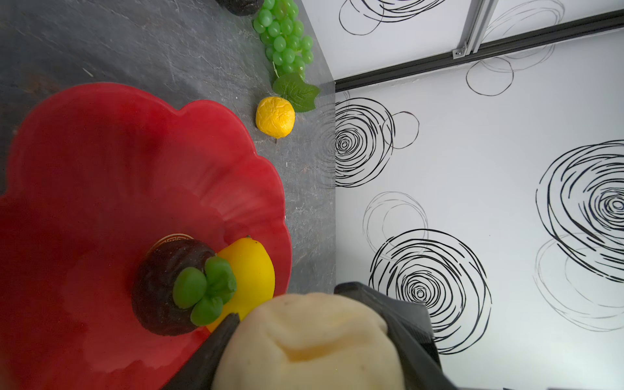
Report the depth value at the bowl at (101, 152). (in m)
0.121
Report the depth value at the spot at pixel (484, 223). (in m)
0.608
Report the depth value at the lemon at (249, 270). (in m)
0.199
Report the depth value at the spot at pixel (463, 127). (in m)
0.665
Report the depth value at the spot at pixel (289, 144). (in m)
0.411
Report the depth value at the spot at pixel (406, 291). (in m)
0.648
